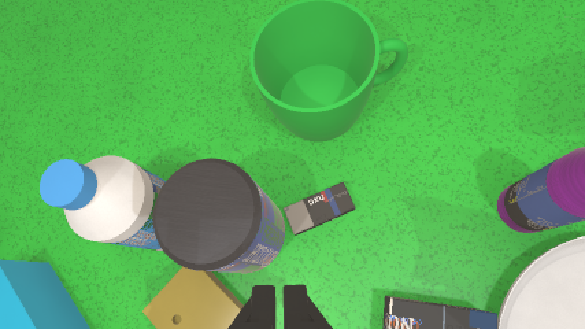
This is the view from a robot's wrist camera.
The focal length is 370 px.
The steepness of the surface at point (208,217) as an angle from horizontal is 0°.
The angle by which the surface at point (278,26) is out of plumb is 2°.
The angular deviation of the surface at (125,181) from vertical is 34°.
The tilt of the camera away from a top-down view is 19°.
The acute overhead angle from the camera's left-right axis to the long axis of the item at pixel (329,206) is 23°.
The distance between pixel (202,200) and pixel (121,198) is 58 mm.
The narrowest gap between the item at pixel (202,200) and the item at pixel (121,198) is 14 mm.
